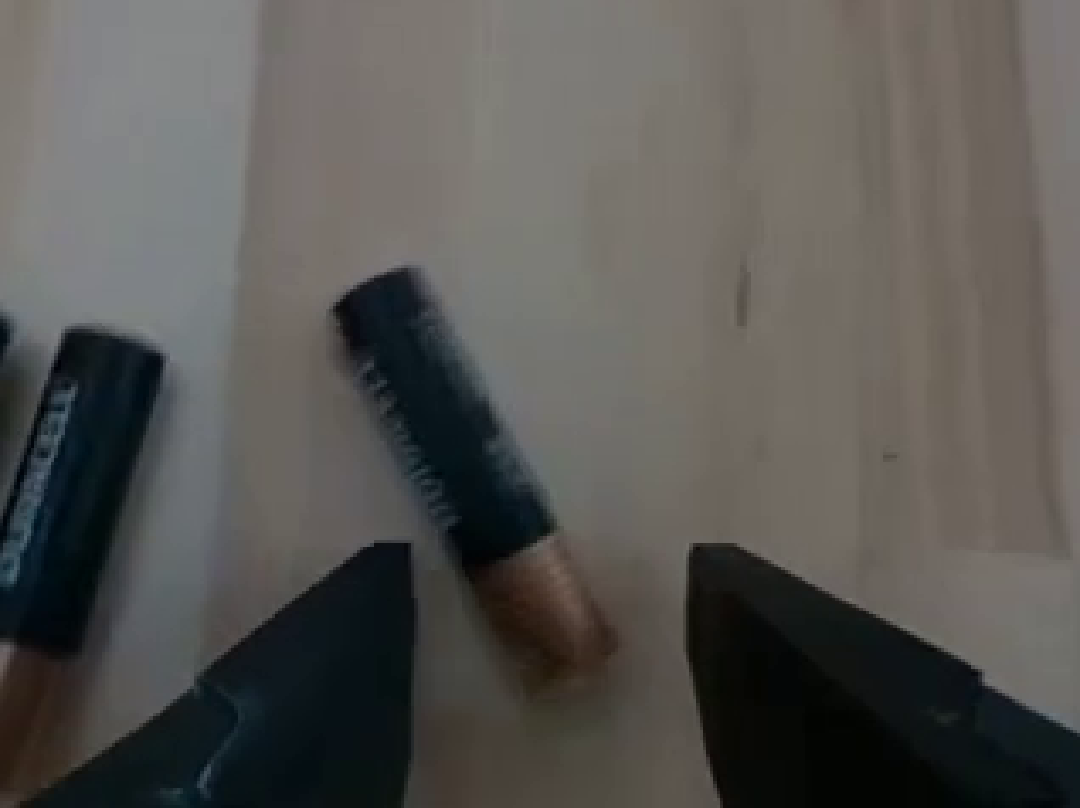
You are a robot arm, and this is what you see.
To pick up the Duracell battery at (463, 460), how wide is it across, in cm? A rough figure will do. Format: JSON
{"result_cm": 1}
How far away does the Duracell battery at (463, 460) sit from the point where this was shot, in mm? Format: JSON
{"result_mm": 108}
